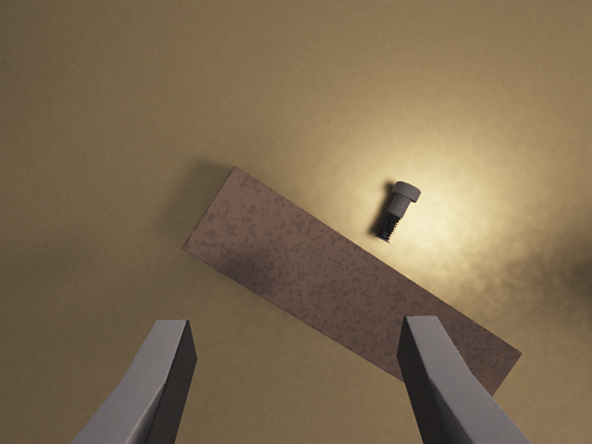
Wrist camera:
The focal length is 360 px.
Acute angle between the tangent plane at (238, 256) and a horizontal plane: 0°
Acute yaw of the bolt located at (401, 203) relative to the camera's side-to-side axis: 64°
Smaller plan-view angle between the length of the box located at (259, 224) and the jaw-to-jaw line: 34°
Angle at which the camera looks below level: 82°
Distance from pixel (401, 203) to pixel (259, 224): 3 inches
